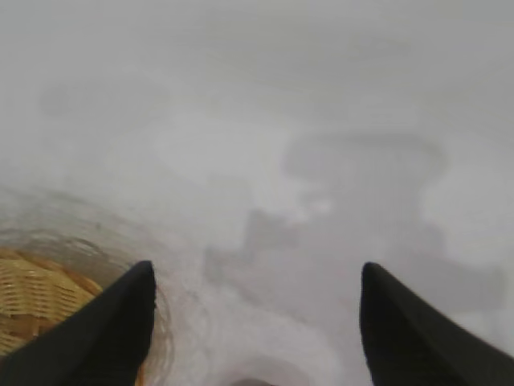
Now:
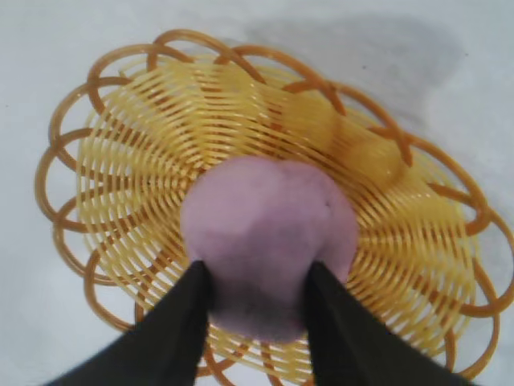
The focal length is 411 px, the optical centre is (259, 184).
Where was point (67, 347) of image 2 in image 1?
out of view
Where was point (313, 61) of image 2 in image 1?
[66, 235]
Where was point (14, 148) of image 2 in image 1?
out of view
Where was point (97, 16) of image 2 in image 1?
out of view
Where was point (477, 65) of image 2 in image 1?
[146, 218]
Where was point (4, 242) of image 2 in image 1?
out of view
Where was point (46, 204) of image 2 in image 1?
out of view
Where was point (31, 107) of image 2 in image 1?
out of view
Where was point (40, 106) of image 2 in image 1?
out of view
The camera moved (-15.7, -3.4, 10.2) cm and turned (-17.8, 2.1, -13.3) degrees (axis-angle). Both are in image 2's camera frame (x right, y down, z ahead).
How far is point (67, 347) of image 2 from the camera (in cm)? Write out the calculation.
Same point in image 1: out of view, so can't triangulate
Depth: about 22.3 cm
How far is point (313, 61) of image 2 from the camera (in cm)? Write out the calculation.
Same point in image 1: (66, 235)
Lens distortion: small
Corrected for the turn = (66, 235) rotated by (17.8, -2.1, 13.3) degrees = (50, 57)
Disparity in x = 50 - 313 = -263 px
Pixels from centre = 50 - 259 = -209 px
Depth = (focal length * move right - pixels from centre * move ahead) / disparity = (411 * (-15.7) - (-209) * 10.2) / (-263) = (-6452.7 - (-2131.8)) / (-263) = -4320.9 / (-263) = 16.4 cm
